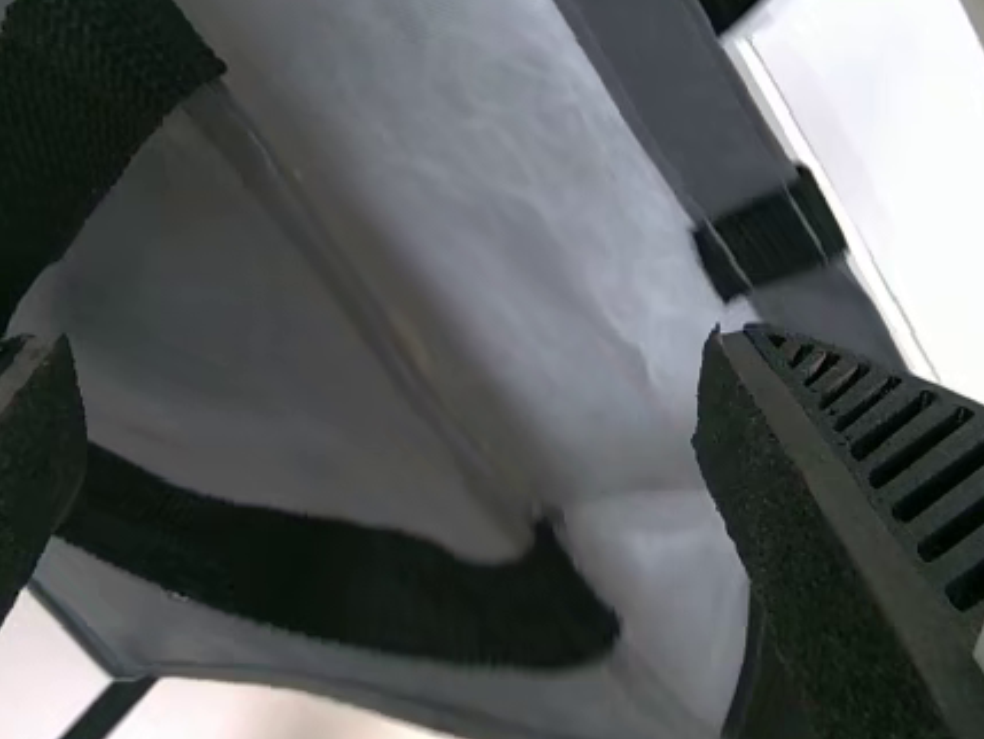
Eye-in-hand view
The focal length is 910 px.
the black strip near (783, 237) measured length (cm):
3.6
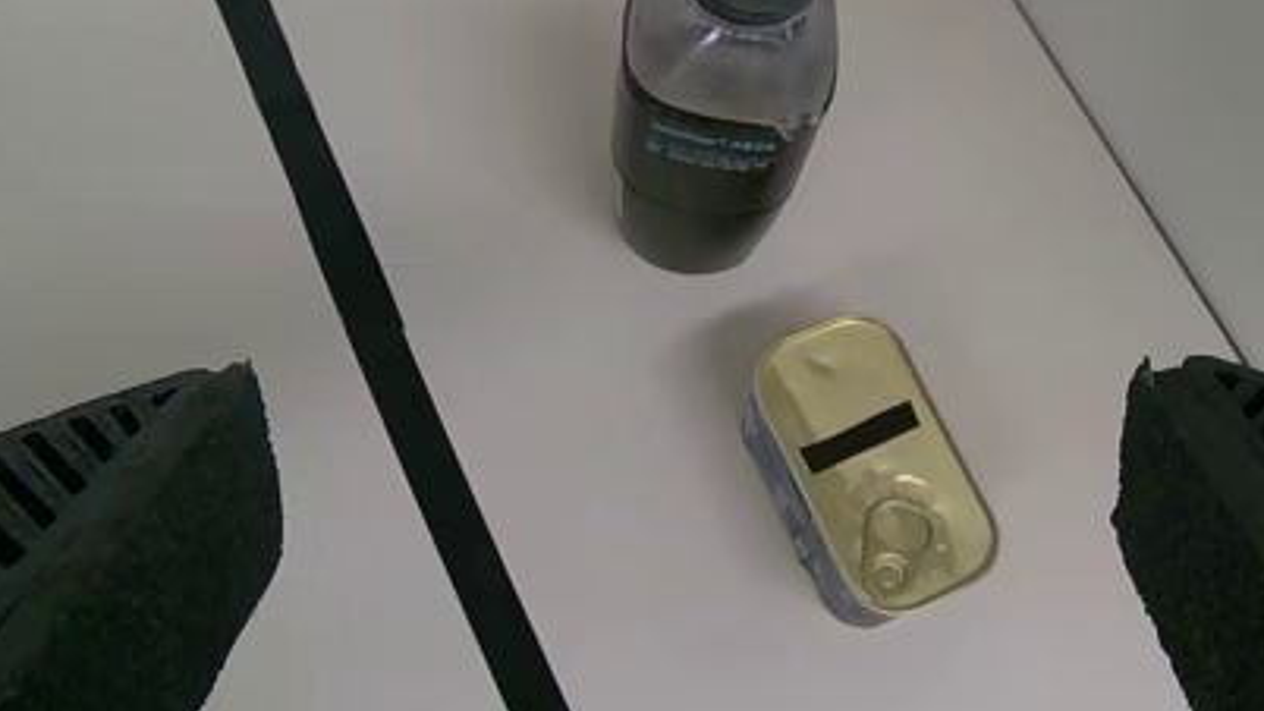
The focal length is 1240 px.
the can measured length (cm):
10.0
